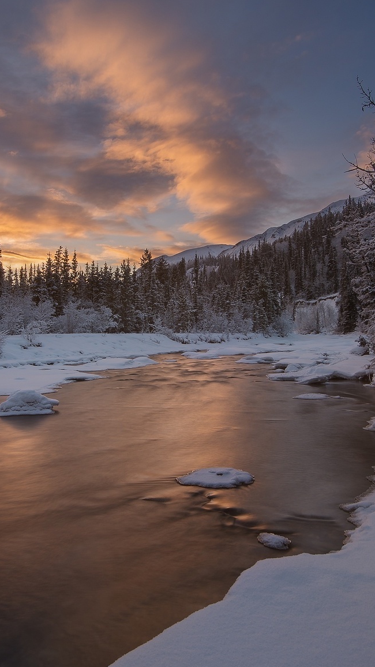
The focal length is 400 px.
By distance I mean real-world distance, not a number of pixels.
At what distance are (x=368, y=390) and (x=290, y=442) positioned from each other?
10075 millimetres

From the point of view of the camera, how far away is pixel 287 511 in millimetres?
6221

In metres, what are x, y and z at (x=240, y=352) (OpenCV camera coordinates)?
(5.57, 1.95, 42.51)

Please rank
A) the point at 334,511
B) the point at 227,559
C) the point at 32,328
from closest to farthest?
the point at 227,559
the point at 334,511
the point at 32,328

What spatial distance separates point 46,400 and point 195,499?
894 centimetres

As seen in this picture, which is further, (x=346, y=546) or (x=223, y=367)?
(x=223, y=367)

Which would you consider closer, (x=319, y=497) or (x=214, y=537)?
(x=214, y=537)

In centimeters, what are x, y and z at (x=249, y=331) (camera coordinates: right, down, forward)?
(1038, -36, 6803)

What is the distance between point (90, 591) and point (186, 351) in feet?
125

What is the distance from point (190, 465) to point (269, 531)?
3148 millimetres

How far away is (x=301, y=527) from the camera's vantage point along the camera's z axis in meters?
5.66

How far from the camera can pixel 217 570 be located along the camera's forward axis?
467 centimetres

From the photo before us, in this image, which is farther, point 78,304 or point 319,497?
point 78,304

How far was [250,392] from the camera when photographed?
1858cm

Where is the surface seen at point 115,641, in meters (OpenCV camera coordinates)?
(-0.62, 2.65, 3.58)

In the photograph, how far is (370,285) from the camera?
21.2m

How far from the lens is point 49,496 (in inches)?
275

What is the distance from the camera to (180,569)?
15.5 feet

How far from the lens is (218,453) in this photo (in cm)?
952

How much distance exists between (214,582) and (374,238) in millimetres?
6277

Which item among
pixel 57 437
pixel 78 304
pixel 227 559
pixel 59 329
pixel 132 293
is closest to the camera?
pixel 227 559

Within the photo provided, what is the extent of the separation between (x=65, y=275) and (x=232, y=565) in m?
60.9

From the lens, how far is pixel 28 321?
3689 centimetres
